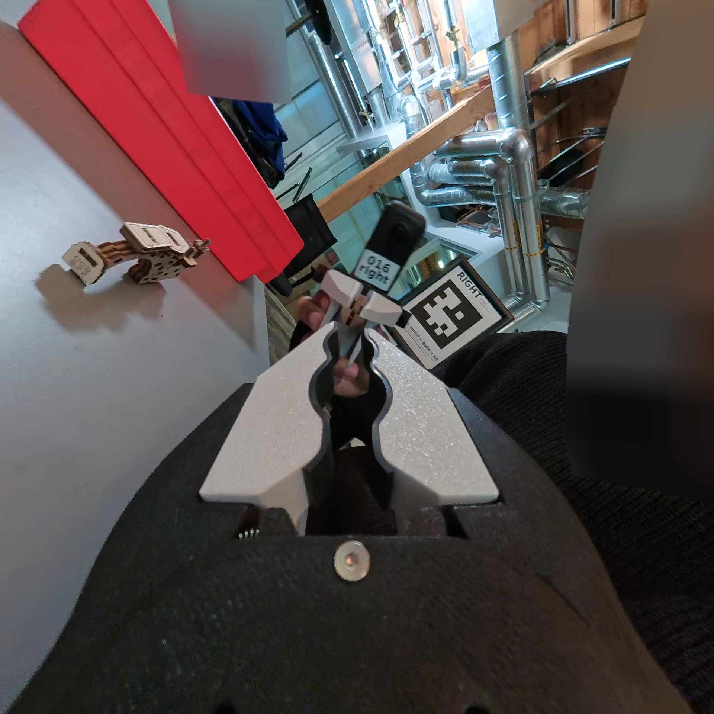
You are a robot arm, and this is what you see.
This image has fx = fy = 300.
Judging from the image, how far is the point at (490, 540) from the red bin located at (154, 116)? Roughly is fine. Spell it out. Answer: Forty-two centimetres
Judging from the image, how far is the point at (201, 459) from the point at (25, 73)? Roughly is fine. Spell it out. Answer: Thirty-five centimetres
Judging from the image, how far is the point at (60, 469) from the point at (477, 141)? Roughly is fine. Spell it out. Answer: Three hundred nineteen centimetres
Judging from the image, how far is the point at (404, 176) from the point at (399, 433)? Roughly is fine. Spell it out. Answer: Four hundred sixty-six centimetres
Report the depth value at the red bin located at (154, 116). Roughly is fine. Spell it out. Answer: Twenty-nine centimetres
Between the point at (201, 459) and the point at (60, 469), which is further from where the shot was taken? Answer: The point at (60, 469)
